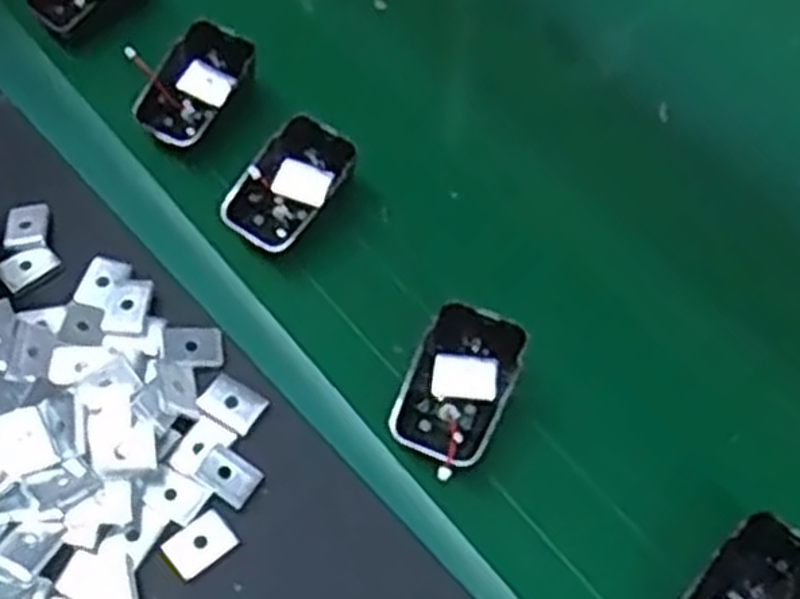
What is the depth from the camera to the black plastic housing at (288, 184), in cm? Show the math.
Opposite edges: (335, 129), (243, 239)
True size across the line of sight ≈ 7.2 cm
Size in pixels = √((335 − 243)² + (239 − 129)²) = 143 px
Focal length ≈ 1020 px
Depth = focal length × true size / size in pixels = 1020 × 7.2 / 143 = 51.4 cm
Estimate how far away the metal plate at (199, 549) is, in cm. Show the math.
Opposite edges: (171, 567), (226, 523)
True size across the line of sight ≈ 3.0 cm
Size in pixels = √((226 − 171)² + (567 − 523)²) = 70 px
Depth = focal length × true size / size in pixels = 1020 × 3.0 / 70 = 43.7 cm
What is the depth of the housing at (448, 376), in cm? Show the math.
Opposite edges: (491, 311), (425, 456)
True size across the line of sight ≈ 7.1 cm
Size in pixels = √((491 − 425)² + (456 − 311)²) = 159 px
Depth = focal length × true size / size in pixels = 1020 × 7.1 / 159 = 45.5 cm
